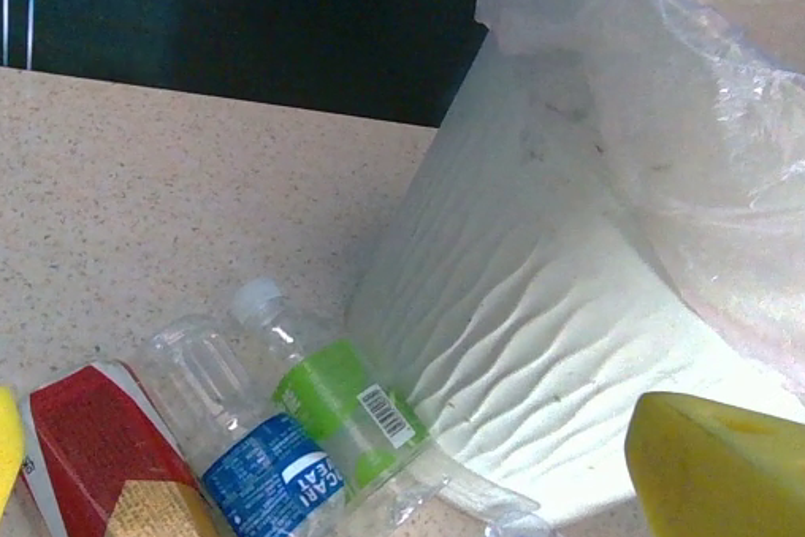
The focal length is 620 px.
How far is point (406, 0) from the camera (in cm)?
55.3
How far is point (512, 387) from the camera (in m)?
0.290
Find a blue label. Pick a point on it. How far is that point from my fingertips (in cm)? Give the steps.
Where the fingertips would meet: at (322, 422), depth ≈ 9.3 cm
Blue label: at (273, 477), depth ≈ 28.9 cm
Ahead = object depth − fingertip depth = 28.9 − 9.3 = 19.6 cm
Right of the fingertips ≈ -2.0 cm
Down from the fingertips ≈ 9.8 cm
Total distance = √(ahead² + right² + down²) = √(19.6² + (-2.0)² + 9.8²) = 22.0 cm
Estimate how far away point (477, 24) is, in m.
0.588
